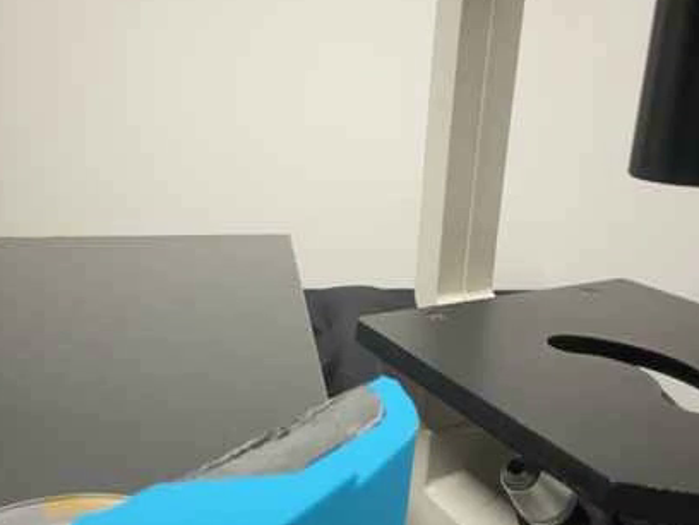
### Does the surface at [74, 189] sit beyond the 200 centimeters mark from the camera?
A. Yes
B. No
B. No

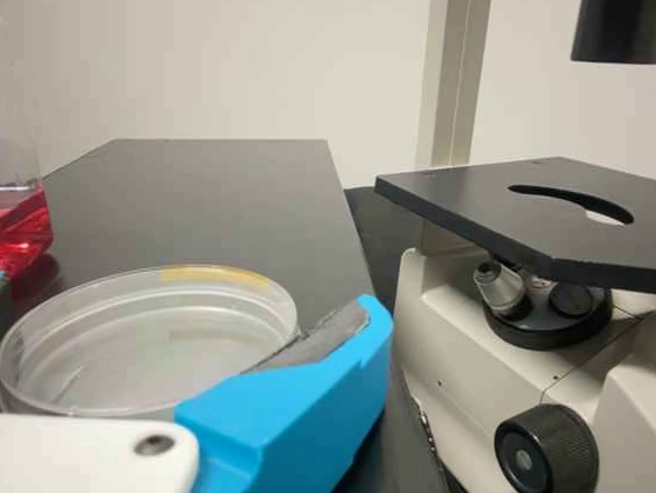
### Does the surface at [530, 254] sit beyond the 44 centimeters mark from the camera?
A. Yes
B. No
B. No

